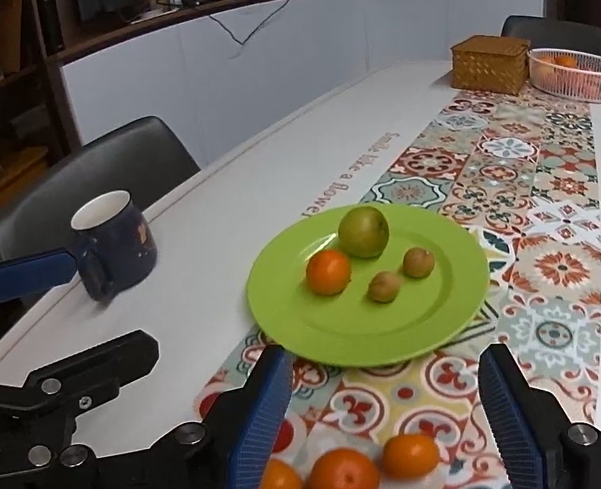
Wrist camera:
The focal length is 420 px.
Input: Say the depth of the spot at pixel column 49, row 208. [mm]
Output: Close to 534 mm.
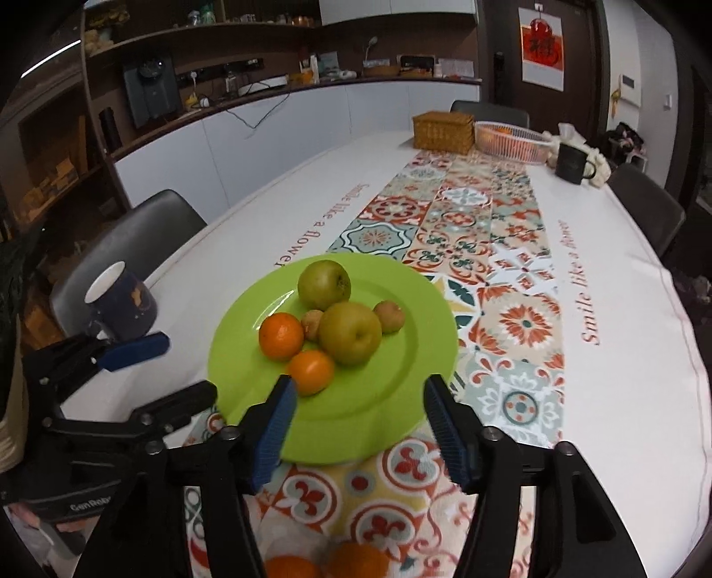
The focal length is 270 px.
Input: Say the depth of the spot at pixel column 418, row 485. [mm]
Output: Close to 153 mm.
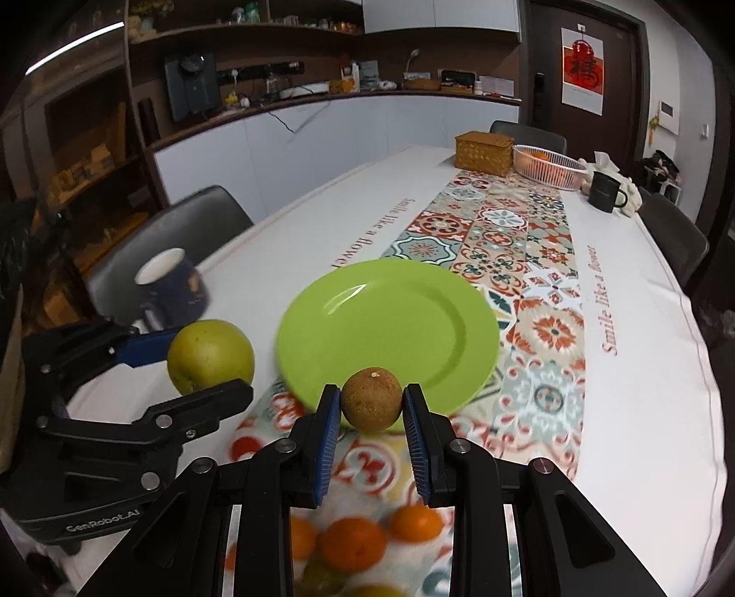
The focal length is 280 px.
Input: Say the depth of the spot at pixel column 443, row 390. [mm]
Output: Close to 223 mm.
